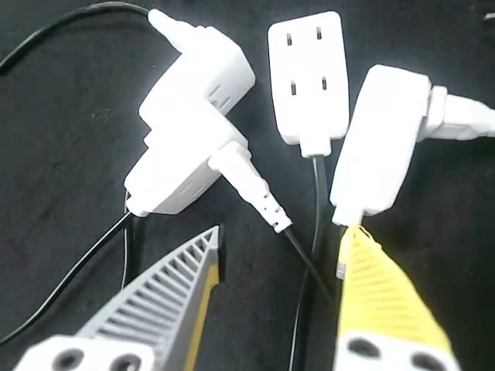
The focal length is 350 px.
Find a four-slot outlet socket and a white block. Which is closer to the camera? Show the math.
Four-slot outlet socket: at (308, 73), depth: about 14.0 cm
White block: at (383, 148), depth: about 11.7 cm
Compare the depths: 11.7 < 14.0
Answer: white block
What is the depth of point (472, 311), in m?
0.12
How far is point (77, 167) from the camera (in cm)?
18.5
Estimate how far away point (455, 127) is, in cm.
11.9
